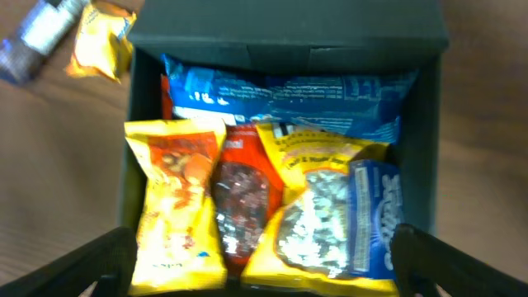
Starting at the yellow cheese packet at <101, 56> in the picture, which horizontal direction leads away from the dark blue snack packet at <345, 104>, left or right?
left
Could the gripper sweep through the whole right half of the photo and hit the part of the yellow cheese bag at <175, 145>?
no
Turn this picture through a half turn: is the yellow cheese packet at <101, 56> then on the left or right of it?
right
Treated as a south-up map, would the dark blue snack packet at <345, 104> lie to the south of the yellow cheese packet at <101, 56>?
no
Rotating the picture 90 degrees counterclockwise, which would sit farther left, the yellow cheese packet at <101, 56> or the dark blue snack packet at <345, 104>?
the yellow cheese packet
If a grasp were aimed at the exact centre of this view, on which side of the gripper would the dark blue snack packet at <345, 104> be, right or left?
right
